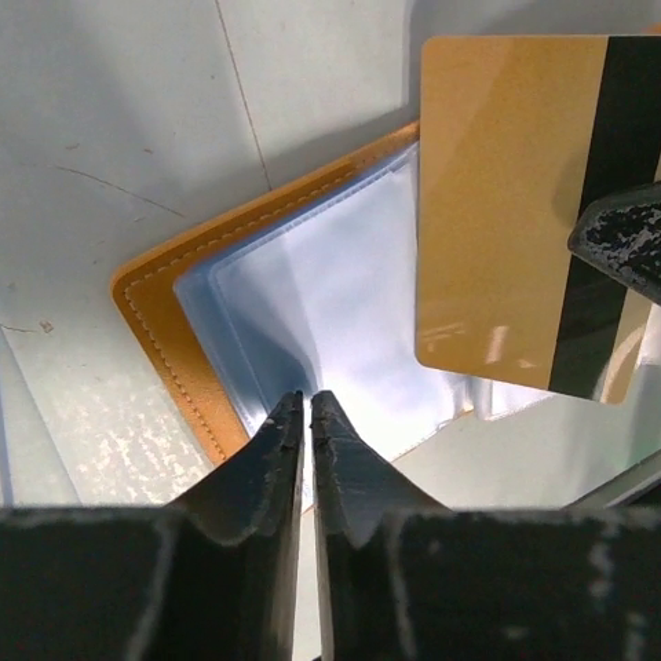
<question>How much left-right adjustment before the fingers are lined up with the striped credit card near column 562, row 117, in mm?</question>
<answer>53 mm to the right.</answer>
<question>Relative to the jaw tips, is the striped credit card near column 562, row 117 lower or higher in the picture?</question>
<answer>Higher.</answer>
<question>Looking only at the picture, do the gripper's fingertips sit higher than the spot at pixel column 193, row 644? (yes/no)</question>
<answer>Yes.</answer>
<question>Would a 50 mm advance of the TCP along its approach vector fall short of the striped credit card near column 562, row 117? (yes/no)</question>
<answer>No.</answer>
